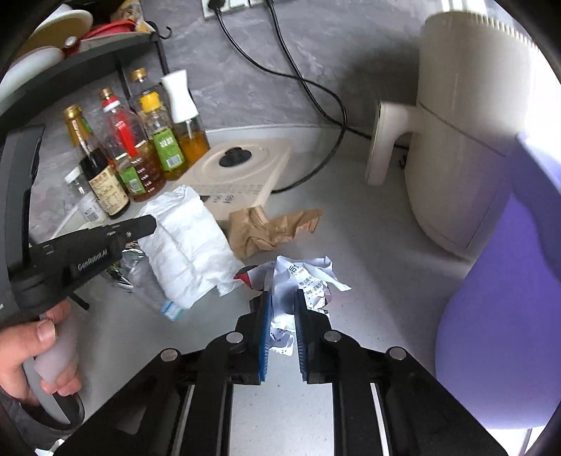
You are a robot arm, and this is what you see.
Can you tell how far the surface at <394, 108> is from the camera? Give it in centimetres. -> Roughly 17.6 centimeters.
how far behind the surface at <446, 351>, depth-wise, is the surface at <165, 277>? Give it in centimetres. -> Around 6.2 centimeters deeper.
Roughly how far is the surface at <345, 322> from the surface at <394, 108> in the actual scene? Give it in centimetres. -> It comes to 22.2 centimeters.
